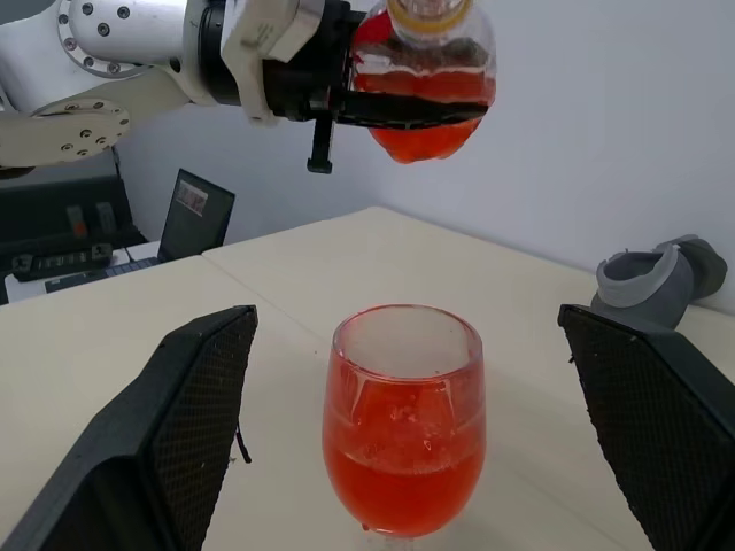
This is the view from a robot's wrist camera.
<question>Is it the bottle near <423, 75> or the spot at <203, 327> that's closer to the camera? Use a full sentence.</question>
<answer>Comparing the bottle near <423, 75> with the spot at <203, 327>, the nearer to the camera is the spot at <203, 327>.</answer>
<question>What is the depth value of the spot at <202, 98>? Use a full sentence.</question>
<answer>The spot at <202, 98> is at a depth of 9.7 inches.</answer>
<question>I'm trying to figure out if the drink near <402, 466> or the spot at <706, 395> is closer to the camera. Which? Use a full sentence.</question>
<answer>In this photo, of the drink near <402, 466> and the spot at <706, 395>, the one closer to the camera is the spot at <706, 395>.</answer>
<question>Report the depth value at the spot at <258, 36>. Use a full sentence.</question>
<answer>The z-distance from the camera to the spot at <258, 36> is 7.5 inches.</answer>
